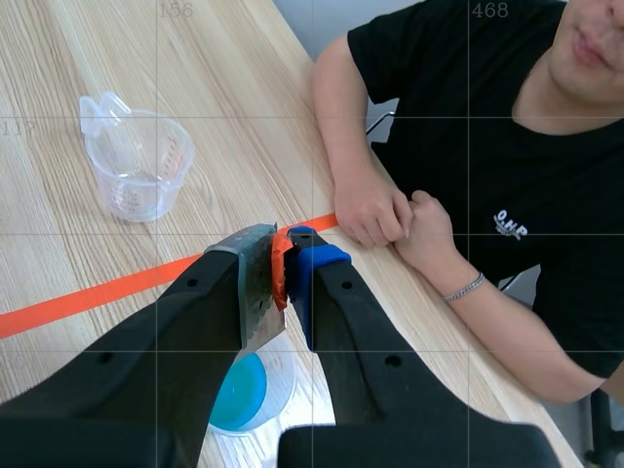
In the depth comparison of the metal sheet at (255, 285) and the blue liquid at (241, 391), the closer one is the metal sheet.
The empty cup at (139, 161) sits 0.42 m from the camera.
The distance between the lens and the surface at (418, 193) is 0.56 m.
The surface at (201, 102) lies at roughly 0.53 m from the camera.
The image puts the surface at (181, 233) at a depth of 0.42 m.
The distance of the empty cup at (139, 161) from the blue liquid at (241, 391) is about 0.27 m.
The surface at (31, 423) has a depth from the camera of 0.04 m.
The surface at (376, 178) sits 0.53 m from the camera.
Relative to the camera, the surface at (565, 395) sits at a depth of 0.52 m.
